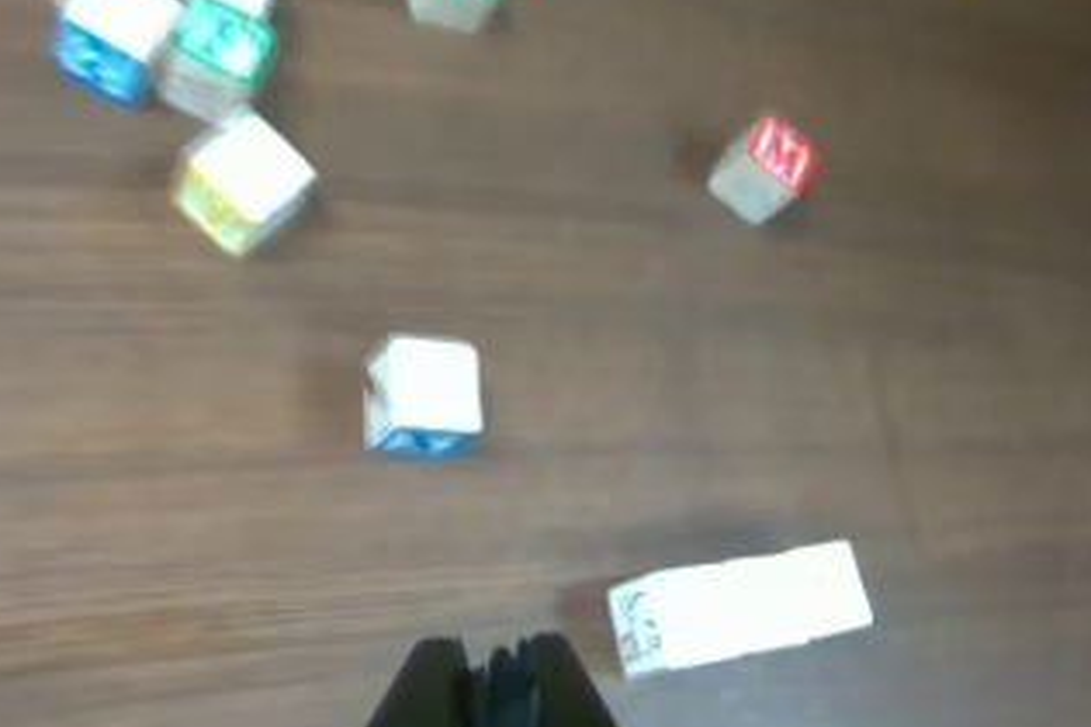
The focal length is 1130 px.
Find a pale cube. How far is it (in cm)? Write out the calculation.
Pixel: (424, 368)
Edge pixels: (365, 396), (479, 396)
Apparent size = 479 - 365 = 114 px
Real size ≈ 3.8 cm
Distance = focal length * real size / apparent size = 1130 * 3.8 / 114 = 37.7 cm
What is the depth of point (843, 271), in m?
0.519
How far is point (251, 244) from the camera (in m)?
0.390
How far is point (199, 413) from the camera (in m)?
0.362
